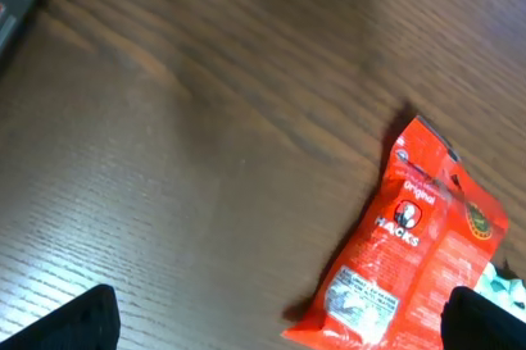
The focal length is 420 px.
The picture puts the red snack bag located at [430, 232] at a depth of 26 centimetres.
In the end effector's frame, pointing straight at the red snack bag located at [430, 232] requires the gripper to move down.
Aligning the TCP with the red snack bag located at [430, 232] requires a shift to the right.
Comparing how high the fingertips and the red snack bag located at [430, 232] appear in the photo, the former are lower.
